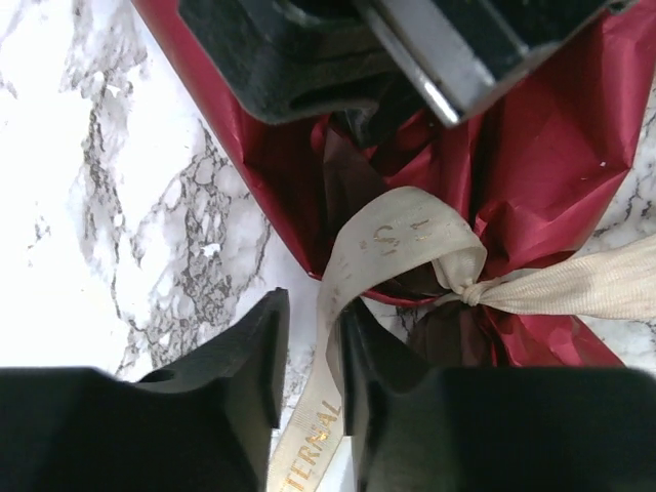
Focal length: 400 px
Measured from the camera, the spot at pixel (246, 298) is 0.19 m away.
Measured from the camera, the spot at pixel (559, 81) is 0.13 m away.
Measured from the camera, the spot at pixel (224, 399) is 0.08 m away.
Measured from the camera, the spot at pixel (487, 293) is 0.14 m away.
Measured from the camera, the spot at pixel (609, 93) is 0.12 m away.
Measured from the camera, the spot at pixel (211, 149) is 0.18 m away.
